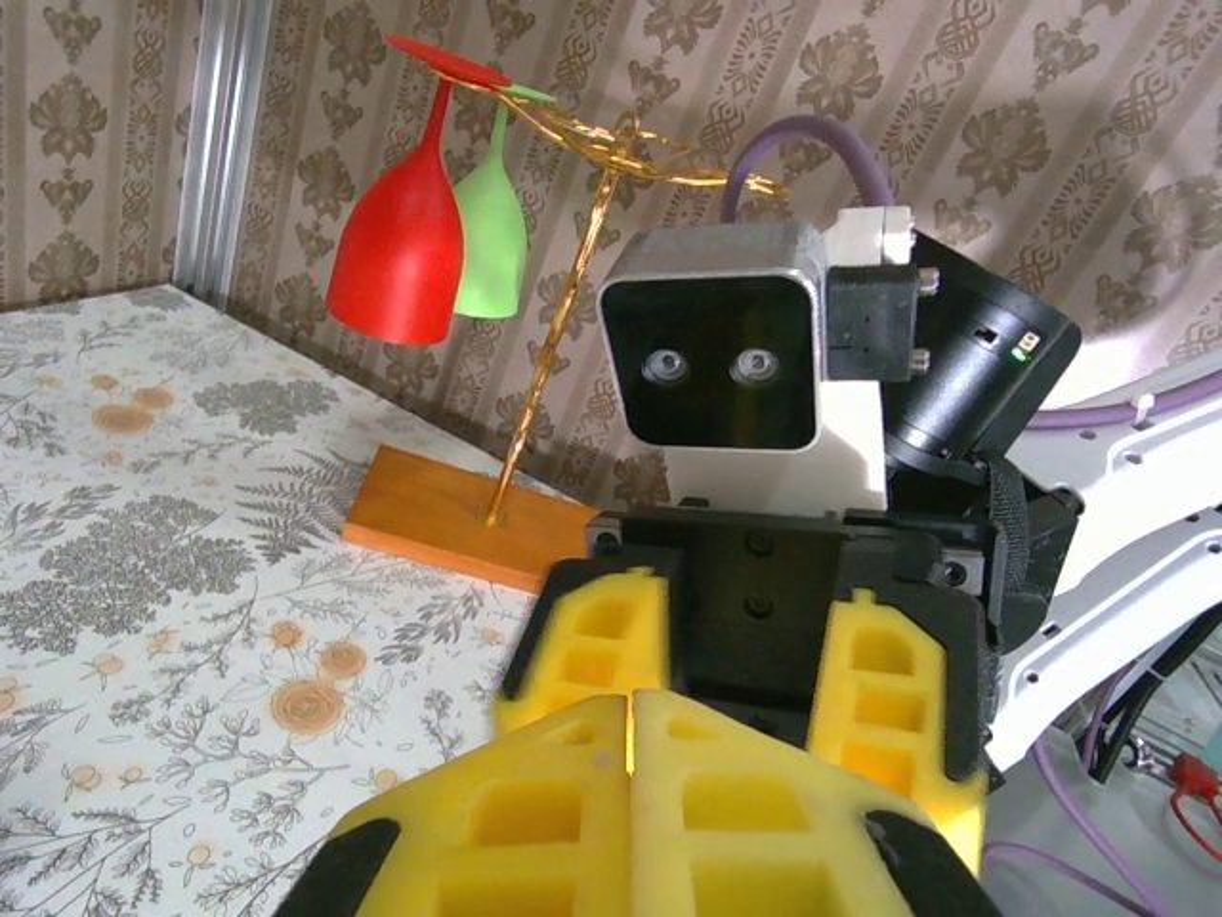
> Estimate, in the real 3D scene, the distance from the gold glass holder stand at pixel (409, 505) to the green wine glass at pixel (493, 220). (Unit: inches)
roughly 9.1 inches
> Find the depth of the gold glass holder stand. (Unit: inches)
roughly 23.4 inches
